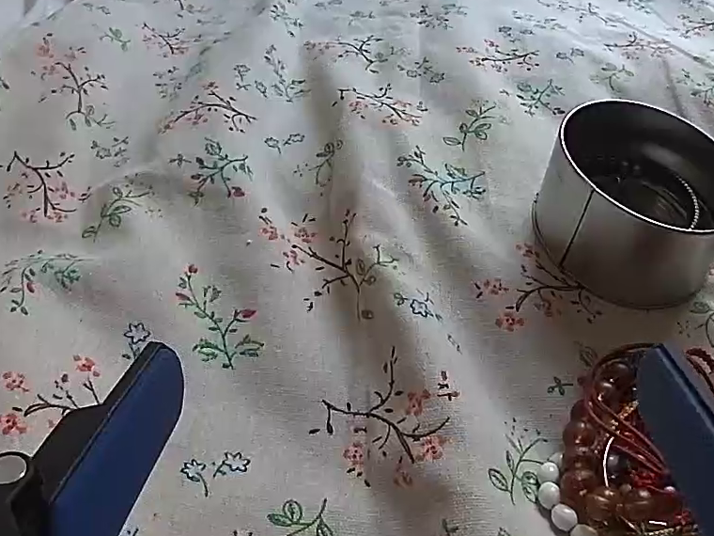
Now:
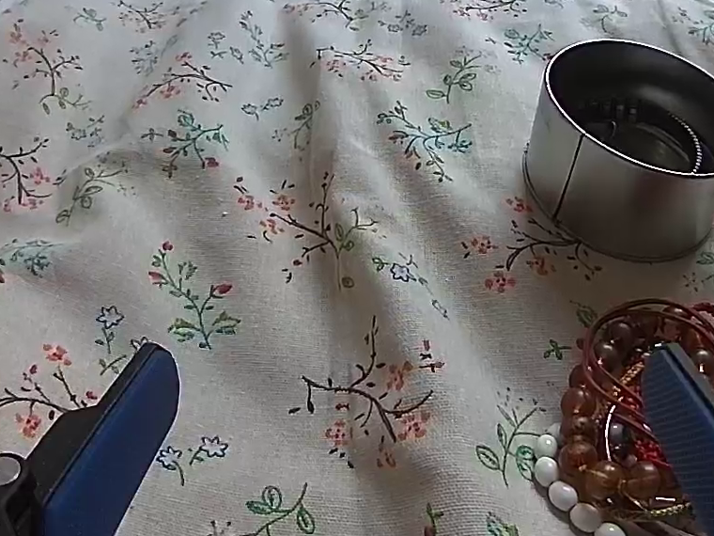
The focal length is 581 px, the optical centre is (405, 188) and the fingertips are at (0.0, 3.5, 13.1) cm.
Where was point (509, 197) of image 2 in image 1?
[519, 242]
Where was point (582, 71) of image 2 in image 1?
[593, 129]
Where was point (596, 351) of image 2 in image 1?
[597, 388]
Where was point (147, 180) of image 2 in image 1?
[173, 203]
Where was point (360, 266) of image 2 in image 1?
[381, 300]
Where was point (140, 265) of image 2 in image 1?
[167, 285]
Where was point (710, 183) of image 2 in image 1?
[707, 239]
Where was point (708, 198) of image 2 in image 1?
[704, 253]
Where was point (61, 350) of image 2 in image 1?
[90, 361]
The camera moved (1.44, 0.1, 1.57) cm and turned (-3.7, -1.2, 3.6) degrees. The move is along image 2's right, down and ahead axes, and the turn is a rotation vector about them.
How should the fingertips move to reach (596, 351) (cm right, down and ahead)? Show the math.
Same point in image 1: (597, 388)
Lens distortion: too large to triangulate
Depth by eye ≈ 19.1 cm
Right of the camera ≈ 6.8 cm
Down from the camera ≈ 5.7 cm
From the fingertips = (right, down, depth) - fingertips = (6.8, 5.7, 19.1) - (0.0, 3.5, 13.1) = (6.8, 2.2, 6.0) cm
Is that point where the fingertips would close? no
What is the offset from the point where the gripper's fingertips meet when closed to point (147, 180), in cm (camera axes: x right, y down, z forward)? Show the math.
Same point in image 1: (173, 203)
Lens distortion: too large to triangulate
Depth by eye ≈ 25.4 cm
Right of the camera ≈ -12.1 cm
Down from the camera ≈ -0.4 cm
From the fingertips = (right, down, depth) - fingertips = (-12.1, -0.4, 25.4) - (0.0, 3.5, 13.1) = (-12.1, -3.9, 12.3) cm
Is that point where the fingertips would close? no
